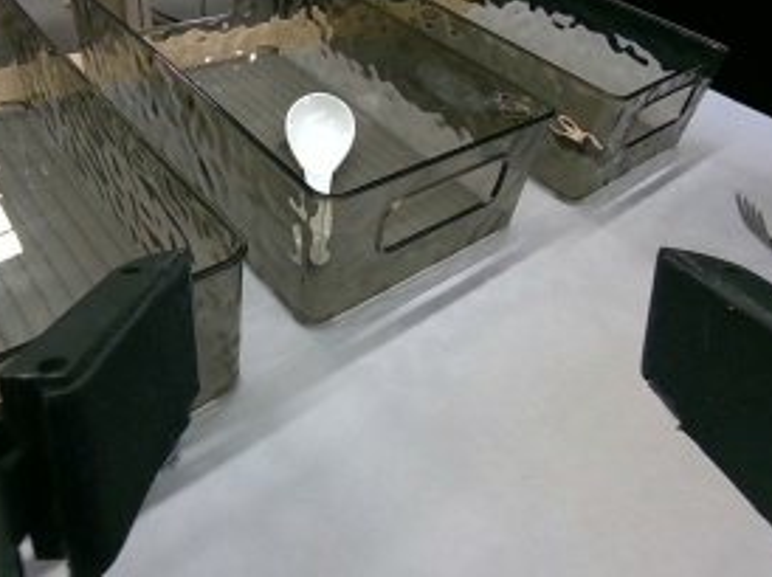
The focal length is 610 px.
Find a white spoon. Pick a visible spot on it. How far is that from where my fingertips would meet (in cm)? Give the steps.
Where the fingertips would meet: at (426, 280), depth ~ 11.4 cm
White spoon: at (319, 122), depth ~ 37.7 cm
Ahead = object depth - fingertip depth = 37.7 - 11.4 = 26.3 cm
Right of the fingertips ~ -4.3 cm
Down from the fingertips ~ -8.0 cm
Distance = sqrt(ahead**2 + right**2 + down**2) = sqrt(26.3**2 + (-4.3)**2 + (-8.0)**2) = 27.8 cm
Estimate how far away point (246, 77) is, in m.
0.45
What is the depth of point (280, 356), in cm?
26.7
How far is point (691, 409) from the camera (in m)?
0.09
